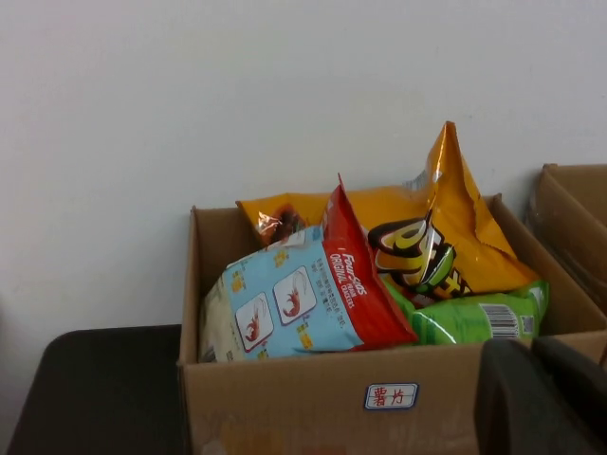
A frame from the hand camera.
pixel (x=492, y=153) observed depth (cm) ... 56
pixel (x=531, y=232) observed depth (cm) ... 57
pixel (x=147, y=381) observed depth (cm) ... 56
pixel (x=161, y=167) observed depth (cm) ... 53
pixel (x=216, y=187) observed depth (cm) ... 54
